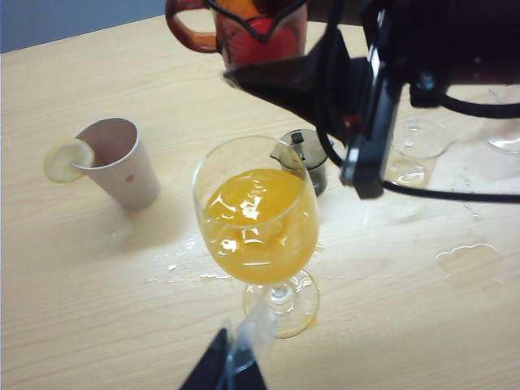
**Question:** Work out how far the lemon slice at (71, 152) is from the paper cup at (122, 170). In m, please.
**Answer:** 0.050 metres

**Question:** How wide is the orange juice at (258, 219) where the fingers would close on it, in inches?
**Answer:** 2.8 inches

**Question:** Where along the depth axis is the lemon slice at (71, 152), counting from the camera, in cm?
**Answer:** 37.0 centimetres

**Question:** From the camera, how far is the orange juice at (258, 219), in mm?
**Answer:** 222 millimetres

